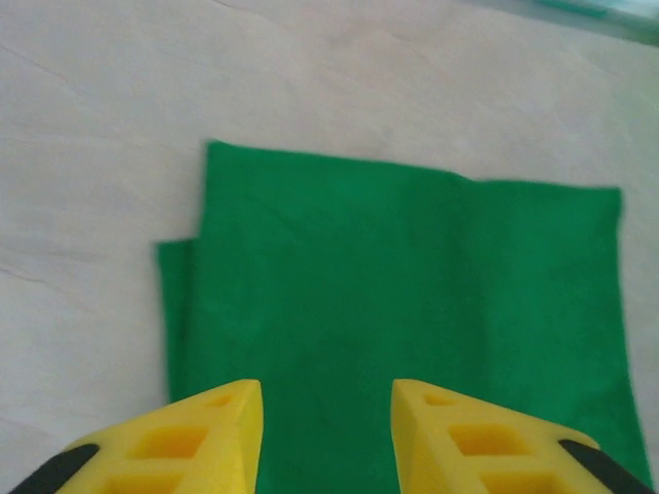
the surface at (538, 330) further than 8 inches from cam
Yes

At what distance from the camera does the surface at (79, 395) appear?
7.0 inches

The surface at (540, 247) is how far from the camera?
10.8 inches

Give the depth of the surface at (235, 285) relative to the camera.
8.1 inches

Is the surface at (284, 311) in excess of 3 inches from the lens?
Yes

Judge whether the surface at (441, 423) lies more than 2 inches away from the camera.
Yes

